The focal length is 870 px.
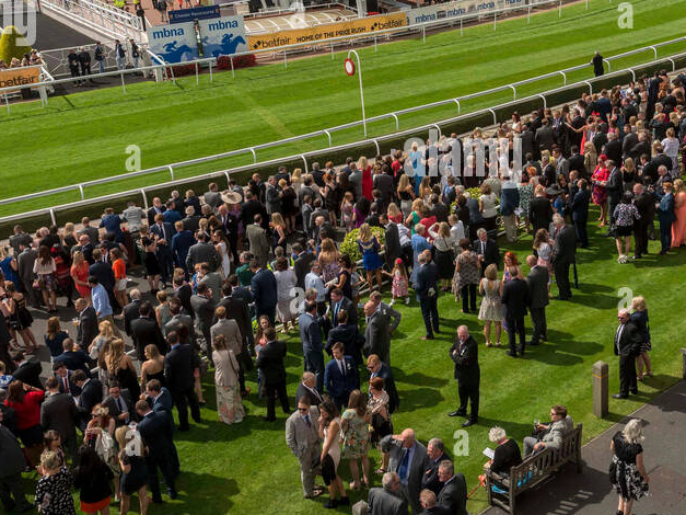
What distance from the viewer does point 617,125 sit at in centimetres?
1770

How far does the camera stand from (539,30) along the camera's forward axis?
33007mm

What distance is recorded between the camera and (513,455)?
8990 mm

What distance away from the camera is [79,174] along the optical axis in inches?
889

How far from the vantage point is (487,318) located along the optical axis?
40.5 ft

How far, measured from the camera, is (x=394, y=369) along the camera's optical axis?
487 inches

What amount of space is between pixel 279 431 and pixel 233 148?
13.2m

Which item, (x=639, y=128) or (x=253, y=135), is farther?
(x=253, y=135)

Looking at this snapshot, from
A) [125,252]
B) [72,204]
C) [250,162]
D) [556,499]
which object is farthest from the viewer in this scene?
[250,162]

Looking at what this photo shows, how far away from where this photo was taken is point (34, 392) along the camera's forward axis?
1095cm

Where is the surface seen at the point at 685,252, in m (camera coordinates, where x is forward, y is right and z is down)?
(14.71, 6.02, -0.07)

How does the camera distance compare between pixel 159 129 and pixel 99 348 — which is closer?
pixel 99 348

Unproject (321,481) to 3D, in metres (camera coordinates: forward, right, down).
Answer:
(10.28, -0.22, 2.55)

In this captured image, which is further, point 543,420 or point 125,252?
point 125,252

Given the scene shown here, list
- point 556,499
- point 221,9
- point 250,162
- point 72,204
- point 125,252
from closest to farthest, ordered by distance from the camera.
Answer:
point 556,499, point 125,252, point 72,204, point 250,162, point 221,9

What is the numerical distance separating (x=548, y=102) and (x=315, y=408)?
15561 mm

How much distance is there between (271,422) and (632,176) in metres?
7.71

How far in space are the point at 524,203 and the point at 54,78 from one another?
20.1 metres

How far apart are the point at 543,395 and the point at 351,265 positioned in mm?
4621

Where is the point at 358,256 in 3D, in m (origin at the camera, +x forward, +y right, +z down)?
(15.02, 0.29, -0.02)

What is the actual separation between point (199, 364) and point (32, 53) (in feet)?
81.2

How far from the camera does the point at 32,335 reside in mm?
14219

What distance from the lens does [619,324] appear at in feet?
35.8
